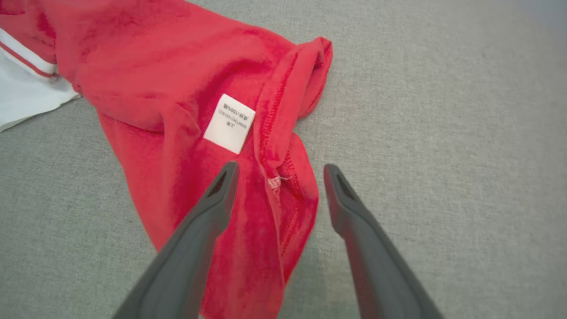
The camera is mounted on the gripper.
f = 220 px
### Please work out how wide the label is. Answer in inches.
Somewhere near 1.0 inches.

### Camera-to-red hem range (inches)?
It's about 5.3 inches away.

